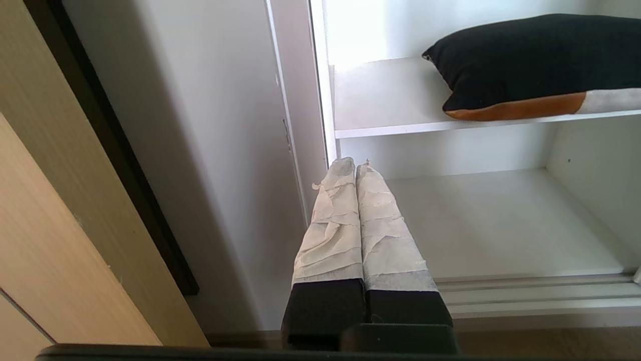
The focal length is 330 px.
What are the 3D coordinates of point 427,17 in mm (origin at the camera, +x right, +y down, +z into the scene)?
(286, -456, 886)

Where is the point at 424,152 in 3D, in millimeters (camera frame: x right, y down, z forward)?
(338, -107, 1081)

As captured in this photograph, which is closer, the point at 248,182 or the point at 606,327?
the point at 248,182

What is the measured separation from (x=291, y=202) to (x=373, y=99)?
1.182 ft

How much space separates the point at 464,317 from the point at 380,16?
828mm

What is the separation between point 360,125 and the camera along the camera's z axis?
0.664 m

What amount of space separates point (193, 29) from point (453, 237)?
88.0 cm

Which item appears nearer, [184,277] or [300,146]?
[300,146]

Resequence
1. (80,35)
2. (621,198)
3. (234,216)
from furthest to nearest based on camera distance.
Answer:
(621,198)
(234,216)
(80,35)

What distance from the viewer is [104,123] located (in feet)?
1.304

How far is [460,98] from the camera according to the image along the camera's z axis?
2.085ft

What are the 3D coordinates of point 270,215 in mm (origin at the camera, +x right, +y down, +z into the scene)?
(-81, 48, 503)

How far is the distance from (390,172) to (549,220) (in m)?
0.497

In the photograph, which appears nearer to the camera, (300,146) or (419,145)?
(300,146)

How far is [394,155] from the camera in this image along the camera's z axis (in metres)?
1.081

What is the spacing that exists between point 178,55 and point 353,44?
2.214ft

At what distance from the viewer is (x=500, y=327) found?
84.3 cm

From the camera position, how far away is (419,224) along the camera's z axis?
1.015 metres

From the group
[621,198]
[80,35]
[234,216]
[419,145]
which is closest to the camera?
[80,35]

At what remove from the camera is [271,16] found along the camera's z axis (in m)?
0.329

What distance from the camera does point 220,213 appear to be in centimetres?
50.2

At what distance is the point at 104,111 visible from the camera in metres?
0.391

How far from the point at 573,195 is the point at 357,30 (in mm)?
808
